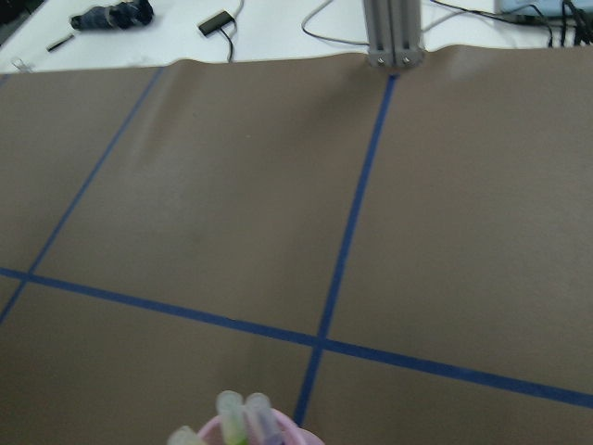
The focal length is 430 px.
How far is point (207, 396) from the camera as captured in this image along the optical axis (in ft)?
1.312

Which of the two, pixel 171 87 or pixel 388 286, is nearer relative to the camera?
pixel 388 286

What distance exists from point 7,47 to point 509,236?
4.407ft

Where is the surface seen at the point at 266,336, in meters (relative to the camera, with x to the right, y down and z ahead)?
(-0.029, 0.113, 0.416)

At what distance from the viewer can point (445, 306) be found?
0.382 meters

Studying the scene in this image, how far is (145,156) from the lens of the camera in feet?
2.096

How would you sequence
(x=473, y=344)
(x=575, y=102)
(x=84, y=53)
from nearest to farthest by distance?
(x=473, y=344), (x=575, y=102), (x=84, y=53)

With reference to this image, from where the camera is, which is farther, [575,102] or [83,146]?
[83,146]

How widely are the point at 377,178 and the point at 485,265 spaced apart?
153 millimetres

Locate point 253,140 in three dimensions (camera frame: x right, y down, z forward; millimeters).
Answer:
(-59, -110, 587)

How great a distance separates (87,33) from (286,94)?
28.24 inches

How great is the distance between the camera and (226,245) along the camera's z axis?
1.629 feet

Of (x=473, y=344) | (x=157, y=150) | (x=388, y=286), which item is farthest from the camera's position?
(x=157, y=150)

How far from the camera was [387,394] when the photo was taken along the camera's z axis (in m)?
0.355

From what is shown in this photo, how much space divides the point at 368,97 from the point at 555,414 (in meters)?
0.409

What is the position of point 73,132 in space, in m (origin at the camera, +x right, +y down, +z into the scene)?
(-0.387, -0.154, 0.740)

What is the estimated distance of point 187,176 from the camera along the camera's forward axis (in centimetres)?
58.4

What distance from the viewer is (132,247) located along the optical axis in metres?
0.540

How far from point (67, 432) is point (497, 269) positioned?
44.2cm

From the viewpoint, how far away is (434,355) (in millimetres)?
362

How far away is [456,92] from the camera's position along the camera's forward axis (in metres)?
0.526

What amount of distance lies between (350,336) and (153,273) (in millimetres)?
249

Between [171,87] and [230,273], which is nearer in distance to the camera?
[230,273]
